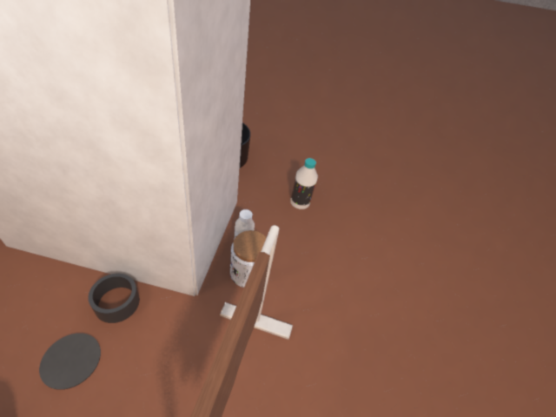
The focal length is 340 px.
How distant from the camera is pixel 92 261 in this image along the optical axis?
2.503 feet

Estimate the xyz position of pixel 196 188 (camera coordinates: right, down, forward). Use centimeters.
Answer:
(-13.7, -3.5, 57.0)

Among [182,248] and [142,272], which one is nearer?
[182,248]

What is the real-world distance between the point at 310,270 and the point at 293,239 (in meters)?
0.106

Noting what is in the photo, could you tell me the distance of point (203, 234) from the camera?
695 millimetres

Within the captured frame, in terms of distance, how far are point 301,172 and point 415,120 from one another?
2.656 ft

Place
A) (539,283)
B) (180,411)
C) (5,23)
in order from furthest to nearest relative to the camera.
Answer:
(539,283) → (180,411) → (5,23)

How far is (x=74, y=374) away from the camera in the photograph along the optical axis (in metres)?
0.633

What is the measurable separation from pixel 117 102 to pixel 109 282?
45.6 centimetres

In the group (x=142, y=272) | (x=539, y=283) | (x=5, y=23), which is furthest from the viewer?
(x=539, y=283)

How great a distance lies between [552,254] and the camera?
102.3 cm

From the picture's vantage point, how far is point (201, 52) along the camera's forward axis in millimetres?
445

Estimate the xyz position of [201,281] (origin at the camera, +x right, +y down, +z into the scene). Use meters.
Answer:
(-0.178, 0.168, 0.780)

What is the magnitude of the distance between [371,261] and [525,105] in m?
1.459

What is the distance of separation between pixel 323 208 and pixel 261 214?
0.196 m

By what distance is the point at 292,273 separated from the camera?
2.802 ft

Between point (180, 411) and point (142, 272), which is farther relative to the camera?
point (142, 272)

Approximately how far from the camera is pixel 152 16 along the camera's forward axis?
1.147 ft

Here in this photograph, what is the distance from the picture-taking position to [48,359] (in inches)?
25.38

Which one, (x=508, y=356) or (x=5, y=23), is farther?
(x=508, y=356)

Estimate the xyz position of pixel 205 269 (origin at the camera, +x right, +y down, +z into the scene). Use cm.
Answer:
(-17.2, 14.5, 79.7)

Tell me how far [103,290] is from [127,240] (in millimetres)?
163

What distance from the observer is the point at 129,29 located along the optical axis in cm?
36.4
